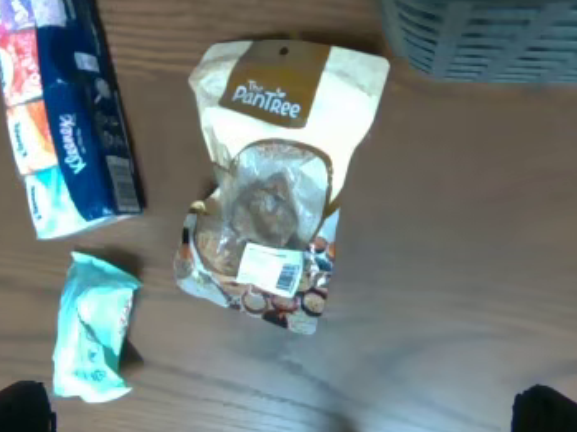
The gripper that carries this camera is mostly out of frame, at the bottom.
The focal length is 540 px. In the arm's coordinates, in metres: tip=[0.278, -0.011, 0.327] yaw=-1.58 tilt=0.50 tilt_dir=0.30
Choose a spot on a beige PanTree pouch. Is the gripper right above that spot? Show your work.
Beige PanTree pouch: pixel (288, 91)
Going straight down, the gripper lands at: (348, 274)
Offset right in the image ≈ -0.042 m
Offset up in the image ≈ 0.134 m
Image right, in the arm's axes = (cos(yaw), sin(yaw)) = (cos(-1.58), sin(-1.58)) = (-0.009, -1.000)
Image up, in the arm's axes = (-sin(yaw), cos(yaw)) = (1.000, -0.009)
Move = offset right * image right + offset up * image up = -0.042 * (-0.009, -1.000) + 0.134 * (1.000, -0.009) = (0.134, 0.041) m
Target = tip + move = (0.278, -0.011) + (0.134, 0.041) = (0.412, 0.030) m
Distance to move = sqrt(0.134^2 + 0.041^2) = 0.140 m
Lined up (within 0.02 m)? 0.140 >= 0.02, so no
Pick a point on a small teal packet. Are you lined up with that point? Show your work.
Small teal packet: pixel (101, 287)
Going straight down, the gripper lands at: (348, 274)
Offset right in the image ≈ -0.192 m
Offset up in the image ≈ -0.013 m
Image right, in the arm's axes = (cos(yaw), sin(yaw)) = (cos(-1.58), sin(-1.58)) = (-0.009, -1.000)
Image up, in the arm's axes = (-sin(yaw), cos(yaw)) = (1.000, -0.009)
Move = offset right * image right + offset up * image up = -0.192 * (-0.009, -1.000) + (-0.013) * (1.000, -0.009) = (-0.011, 0.192) m
Target = tip + move = (0.278, -0.011) + (-0.011, 0.192) = (0.267, 0.181) m
Distance to move = sqrt((-0.011)^2 + 0.192^2) = 0.192 m
Lined up (within 0.02 m)? 0.192 >= 0.02, so no
